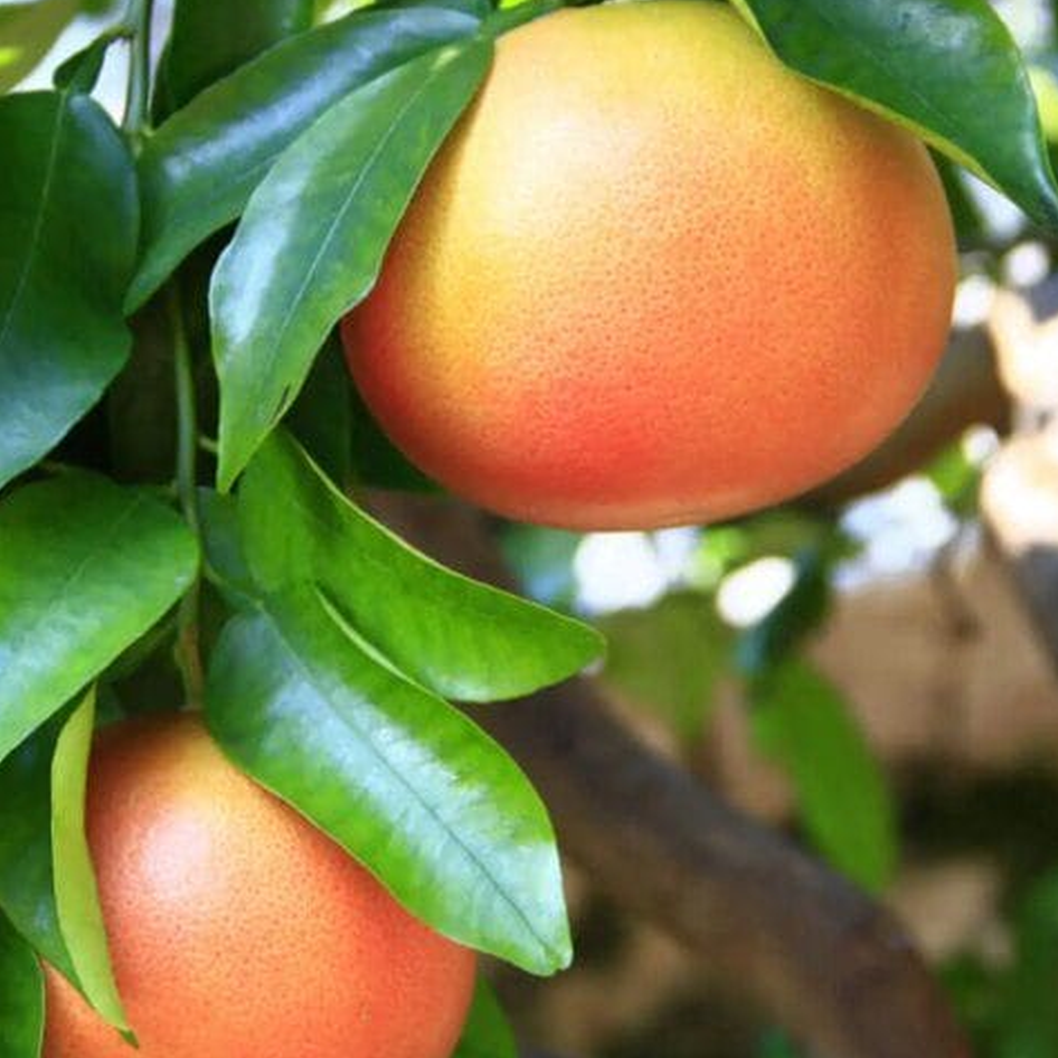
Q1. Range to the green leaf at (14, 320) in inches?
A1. 29.9

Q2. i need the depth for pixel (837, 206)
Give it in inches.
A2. 29.3

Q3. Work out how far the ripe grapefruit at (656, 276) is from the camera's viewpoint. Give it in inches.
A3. 28.9

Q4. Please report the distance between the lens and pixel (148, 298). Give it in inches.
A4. 31.3

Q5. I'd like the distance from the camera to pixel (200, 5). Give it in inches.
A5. 33.7

